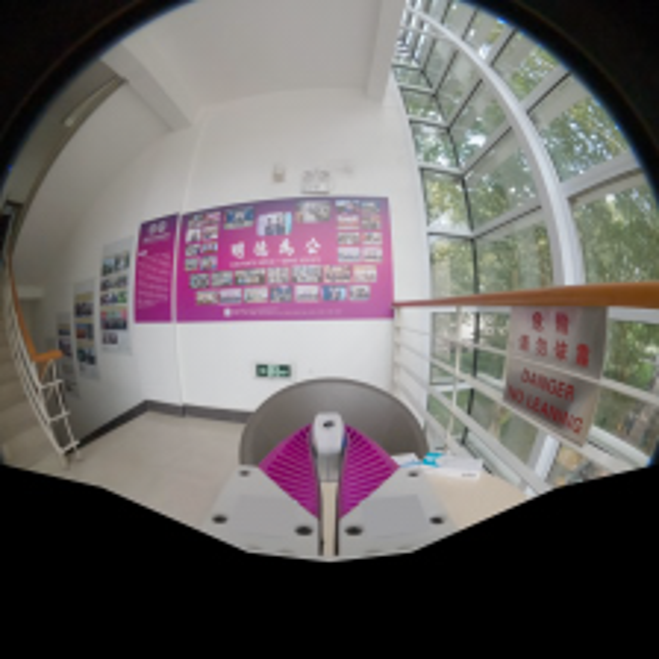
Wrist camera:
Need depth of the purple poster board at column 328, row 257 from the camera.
roughly 90.5 inches
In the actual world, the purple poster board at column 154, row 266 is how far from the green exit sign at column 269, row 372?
roughly 68.8 inches
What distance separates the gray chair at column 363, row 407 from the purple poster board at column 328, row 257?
roughly 60.1 inches
